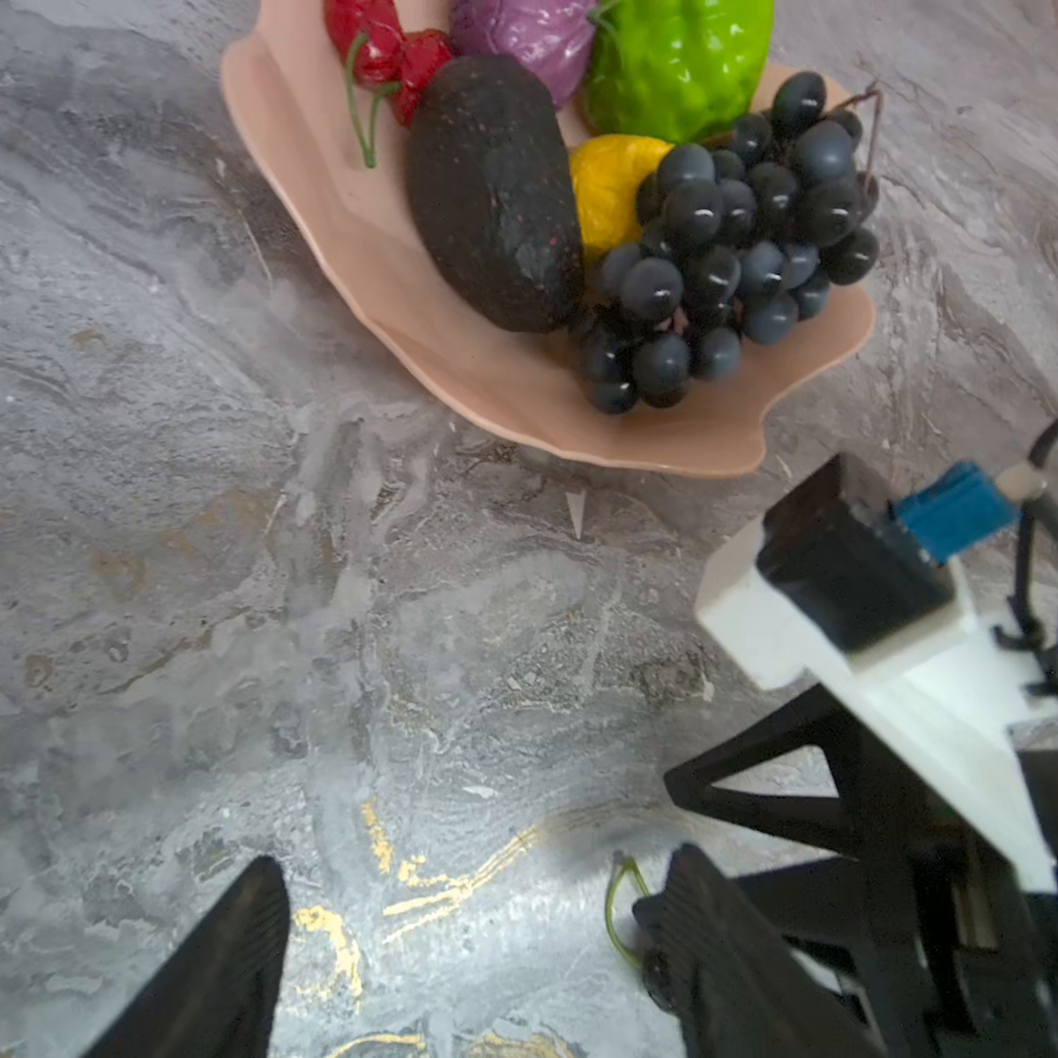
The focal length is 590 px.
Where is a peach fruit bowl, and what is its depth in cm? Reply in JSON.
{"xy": [501, 376], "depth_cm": 22.3}
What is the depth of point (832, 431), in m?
0.317
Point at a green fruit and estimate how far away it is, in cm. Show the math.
Pixel: (677, 53)
Endpoints: (589, 71), (762, 71)
Span in pixels = 762 − 589 = 173 px
Physical span ≈ 6.3 cm
Distance = focal length × physical span / span in pixels = 590 × 6.3 / 173 = 21.5 cm
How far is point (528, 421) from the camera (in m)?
0.198
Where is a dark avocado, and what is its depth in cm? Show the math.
Pixel: (488, 156)
Endpoints: (411, 210), (570, 183)
Span in pixels = √((570 − 411)² + (210 − 183)²) = 161 px
Physical span ≈ 5.8 cm
Distance = focal length × physical span / span in pixels = 590 × 5.8 / 161 = 21.3 cm
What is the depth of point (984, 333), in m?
0.385
